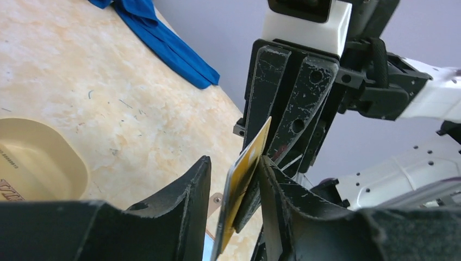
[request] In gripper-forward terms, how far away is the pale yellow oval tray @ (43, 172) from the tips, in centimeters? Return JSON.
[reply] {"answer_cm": 4.0}
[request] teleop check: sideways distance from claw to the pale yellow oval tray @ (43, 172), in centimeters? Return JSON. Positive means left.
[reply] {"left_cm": 19.8}
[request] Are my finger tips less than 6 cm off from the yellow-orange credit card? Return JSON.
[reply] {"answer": true}
